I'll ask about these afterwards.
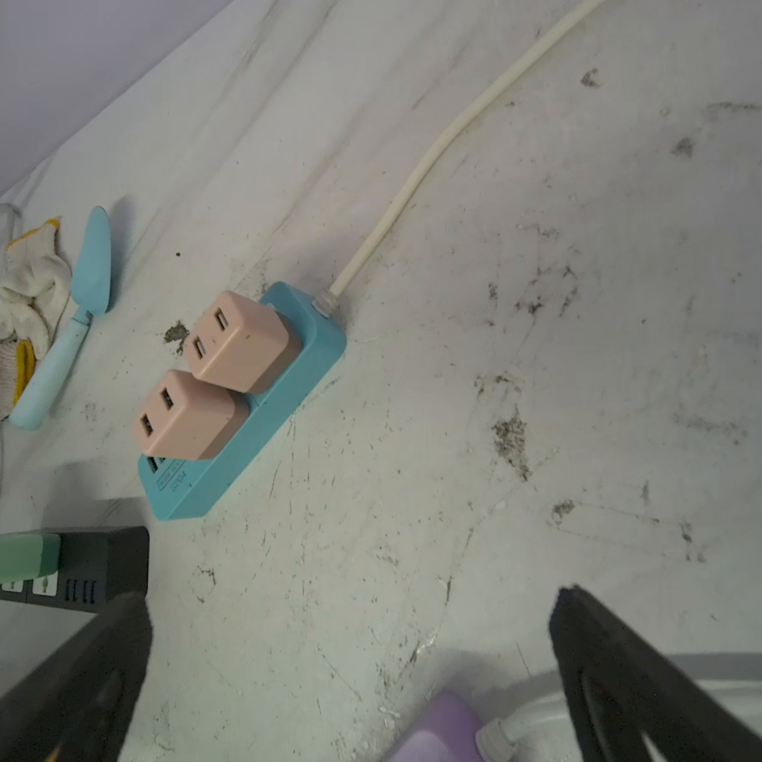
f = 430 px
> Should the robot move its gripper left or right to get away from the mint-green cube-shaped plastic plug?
right
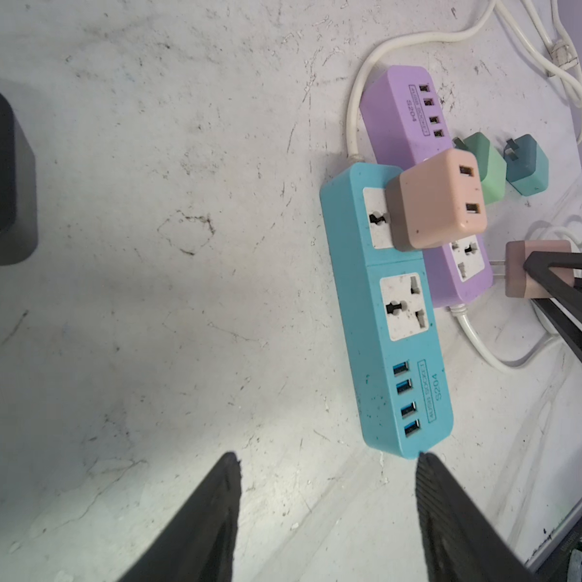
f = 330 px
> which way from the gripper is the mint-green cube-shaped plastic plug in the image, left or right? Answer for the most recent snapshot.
right
